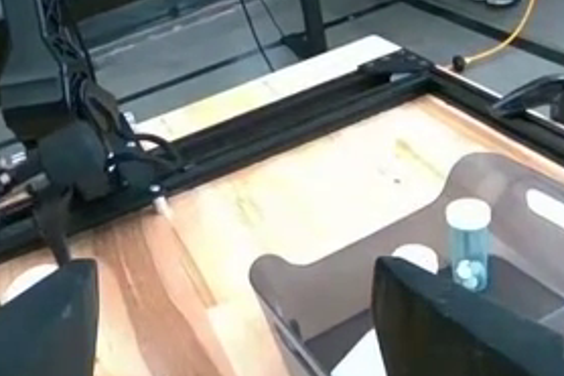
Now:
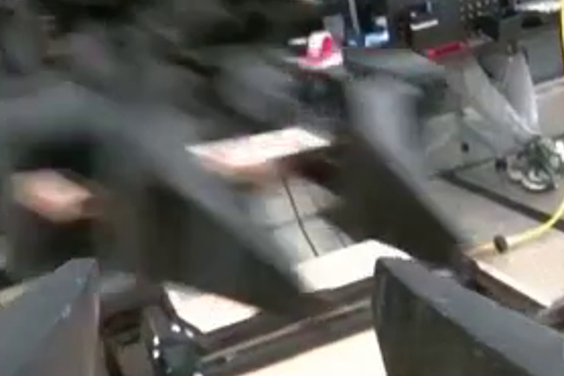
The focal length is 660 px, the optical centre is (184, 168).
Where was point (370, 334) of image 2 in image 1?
[327, 138]
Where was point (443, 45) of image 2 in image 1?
out of view
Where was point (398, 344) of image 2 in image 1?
on the gripper
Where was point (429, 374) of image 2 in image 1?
on the gripper
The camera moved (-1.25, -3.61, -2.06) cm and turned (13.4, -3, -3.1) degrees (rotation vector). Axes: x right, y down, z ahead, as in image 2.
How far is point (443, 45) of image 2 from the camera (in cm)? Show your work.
Match in image 1: out of view, so can't triangulate
Estimated depth ≈ 224.8 cm
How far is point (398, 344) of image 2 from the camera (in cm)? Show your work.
Match in image 1: it moves with the camera, so can't triangulate
Estimated depth ≈ 9.4 cm
